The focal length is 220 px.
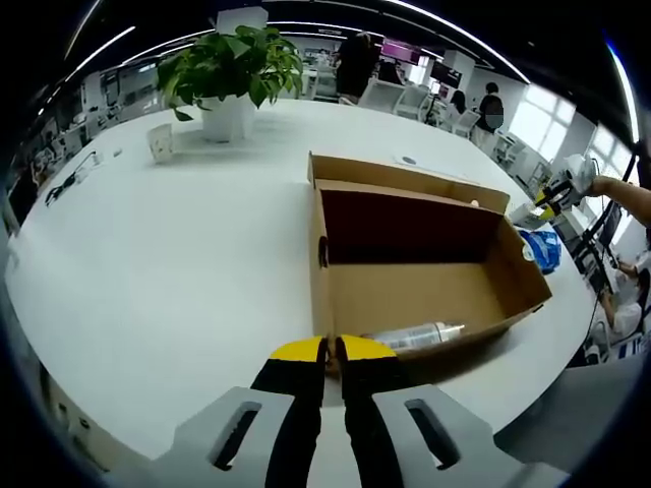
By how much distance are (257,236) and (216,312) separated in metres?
0.114

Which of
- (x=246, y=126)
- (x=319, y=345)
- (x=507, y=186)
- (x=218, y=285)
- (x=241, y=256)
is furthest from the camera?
(x=507, y=186)

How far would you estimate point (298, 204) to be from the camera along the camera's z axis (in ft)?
1.059

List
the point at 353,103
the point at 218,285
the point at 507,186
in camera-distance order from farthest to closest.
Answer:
1. the point at 353,103
2. the point at 507,186
3. the point at 218,285

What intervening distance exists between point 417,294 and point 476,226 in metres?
0.138

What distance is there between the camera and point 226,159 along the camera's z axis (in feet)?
1.291

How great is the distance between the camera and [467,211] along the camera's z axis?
9.58 inches

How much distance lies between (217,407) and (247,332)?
0.150 meters

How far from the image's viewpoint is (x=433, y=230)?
0.847ft

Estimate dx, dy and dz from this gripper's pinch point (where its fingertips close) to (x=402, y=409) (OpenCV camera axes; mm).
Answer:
(24, 2, -75)

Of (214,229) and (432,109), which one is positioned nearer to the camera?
(214,229)

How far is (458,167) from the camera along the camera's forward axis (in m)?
0.586

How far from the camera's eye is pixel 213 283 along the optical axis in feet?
0.696

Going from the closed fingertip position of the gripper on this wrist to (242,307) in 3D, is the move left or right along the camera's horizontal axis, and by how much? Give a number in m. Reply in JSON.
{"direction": "left", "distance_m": 0.091}

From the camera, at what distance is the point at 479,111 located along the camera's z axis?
222.1cm

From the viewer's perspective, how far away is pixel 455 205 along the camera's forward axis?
0.235 metres

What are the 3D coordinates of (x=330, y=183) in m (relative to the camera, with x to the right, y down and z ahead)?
(-0.005, -0.094, 0.341)

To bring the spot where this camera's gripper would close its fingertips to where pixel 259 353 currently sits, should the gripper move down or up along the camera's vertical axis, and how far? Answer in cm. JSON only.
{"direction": "down", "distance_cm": 5.5}

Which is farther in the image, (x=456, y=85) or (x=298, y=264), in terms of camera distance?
(x=456, y=85)

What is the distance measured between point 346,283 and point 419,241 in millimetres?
115

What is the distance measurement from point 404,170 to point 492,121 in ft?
10.859

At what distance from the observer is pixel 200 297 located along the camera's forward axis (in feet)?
0.649

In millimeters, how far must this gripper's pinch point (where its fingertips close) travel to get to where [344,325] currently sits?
89

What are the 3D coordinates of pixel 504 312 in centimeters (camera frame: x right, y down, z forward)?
(25.7, 10.7, 23.3)

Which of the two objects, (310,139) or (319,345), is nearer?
(319,345)

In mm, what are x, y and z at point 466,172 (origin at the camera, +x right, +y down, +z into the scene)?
(435, -225, 577)

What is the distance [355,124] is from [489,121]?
3036 millimetres
